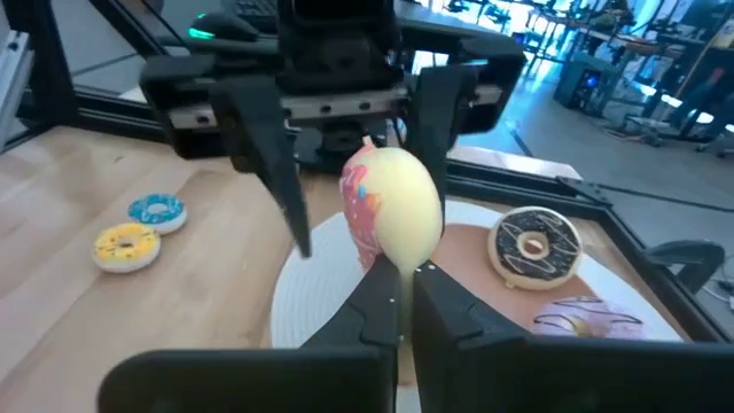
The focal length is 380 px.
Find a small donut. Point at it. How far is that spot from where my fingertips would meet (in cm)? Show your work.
Where the fingertips would meet: at (400, 273), depth ≈ 10.9 cm
Small donut: at (533, 247), depth ≈ 35.2 cm
Ahead = object depth - fingertip depth = 35.2 - 10.9 = 24.3 cm
Right of the fingertips ≈ 14.9 cm
Down from the fingertips ≈ 1.6 cm
Total distance = √(ahead² + right² + down²) = √(24.3² + 14.9² + 1.6²) = 28.5 cm
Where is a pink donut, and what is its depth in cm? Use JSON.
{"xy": [577, 316], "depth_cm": 28.9}
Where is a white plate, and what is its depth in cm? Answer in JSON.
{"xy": [319, 280], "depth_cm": 32.2}
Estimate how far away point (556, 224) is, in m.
0.350
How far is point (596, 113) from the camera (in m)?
4.212
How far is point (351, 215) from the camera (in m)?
0.114
